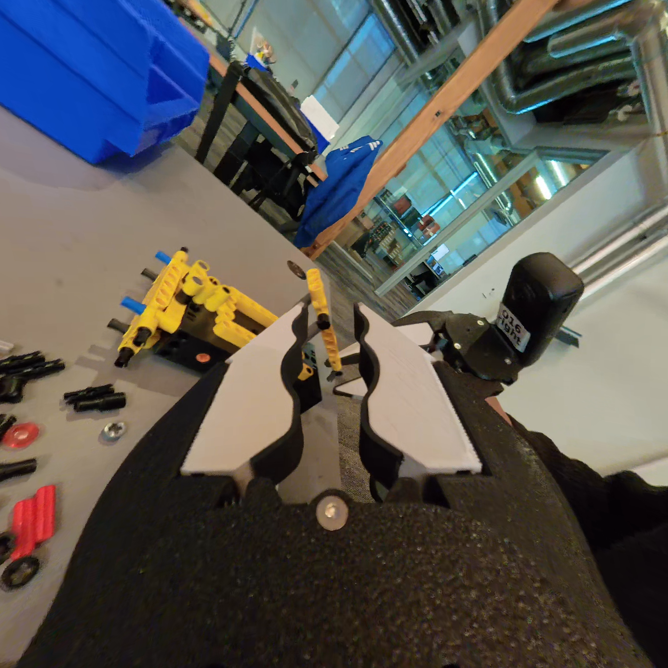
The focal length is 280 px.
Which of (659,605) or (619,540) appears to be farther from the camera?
(619,540)

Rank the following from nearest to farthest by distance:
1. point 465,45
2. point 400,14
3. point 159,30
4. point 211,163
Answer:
1. point 159,30
2. point 211,163
3. point 465,45
4. point 400,14

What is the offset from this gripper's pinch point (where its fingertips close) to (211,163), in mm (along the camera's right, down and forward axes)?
(-993, -1371, 2122)

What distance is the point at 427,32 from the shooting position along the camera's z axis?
4.183 meters

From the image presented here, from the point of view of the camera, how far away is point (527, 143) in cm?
328.7

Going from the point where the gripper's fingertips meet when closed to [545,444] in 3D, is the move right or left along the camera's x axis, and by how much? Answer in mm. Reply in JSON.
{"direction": "right", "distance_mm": 245}

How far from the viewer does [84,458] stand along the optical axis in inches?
4.22

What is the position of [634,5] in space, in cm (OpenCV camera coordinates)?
(169.7, -185.5, 158.4)

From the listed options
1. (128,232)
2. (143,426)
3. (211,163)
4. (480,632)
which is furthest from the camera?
(211,163)

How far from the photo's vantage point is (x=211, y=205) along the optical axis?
1.047ft

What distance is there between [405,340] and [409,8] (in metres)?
6.779

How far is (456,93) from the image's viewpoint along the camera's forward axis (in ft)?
6.853

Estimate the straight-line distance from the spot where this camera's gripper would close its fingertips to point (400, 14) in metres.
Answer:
6.791

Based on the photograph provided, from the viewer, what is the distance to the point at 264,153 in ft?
4.960

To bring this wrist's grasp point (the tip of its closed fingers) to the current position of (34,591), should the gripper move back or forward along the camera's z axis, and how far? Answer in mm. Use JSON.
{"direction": "back", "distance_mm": 71}

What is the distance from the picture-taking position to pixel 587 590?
4.6 cm

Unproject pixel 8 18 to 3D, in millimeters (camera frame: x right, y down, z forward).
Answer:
(-185, -179, 159)

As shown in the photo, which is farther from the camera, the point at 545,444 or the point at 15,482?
the point at 545,444

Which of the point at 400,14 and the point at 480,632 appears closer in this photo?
the point at 480,632

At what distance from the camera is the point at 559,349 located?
235.9 cm

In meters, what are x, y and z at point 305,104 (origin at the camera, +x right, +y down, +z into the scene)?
(-0.205, -1.675, 2.049)

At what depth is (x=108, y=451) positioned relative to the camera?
0.114 m

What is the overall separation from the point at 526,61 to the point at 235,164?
3.333 m

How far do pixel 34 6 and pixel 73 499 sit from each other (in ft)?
0.852

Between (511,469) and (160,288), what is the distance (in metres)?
0.163

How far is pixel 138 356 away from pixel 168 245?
11.4 cm

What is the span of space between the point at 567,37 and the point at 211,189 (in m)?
3.102
